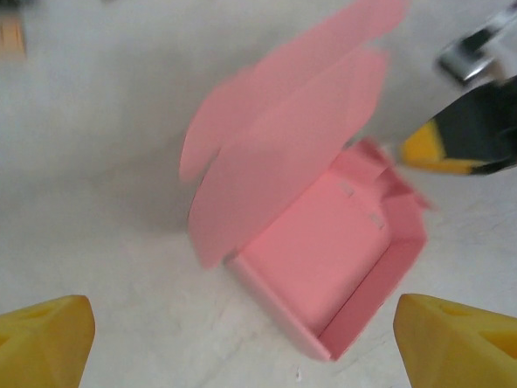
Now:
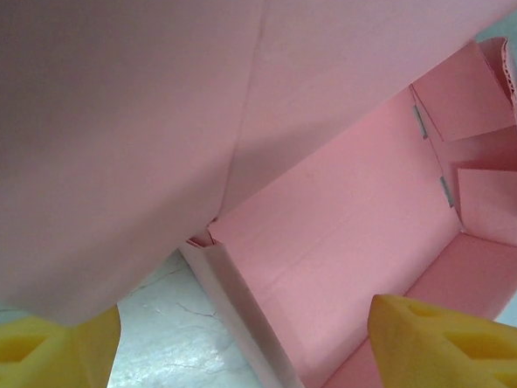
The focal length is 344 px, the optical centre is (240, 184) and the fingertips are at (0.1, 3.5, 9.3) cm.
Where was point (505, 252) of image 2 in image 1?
[417, 244]
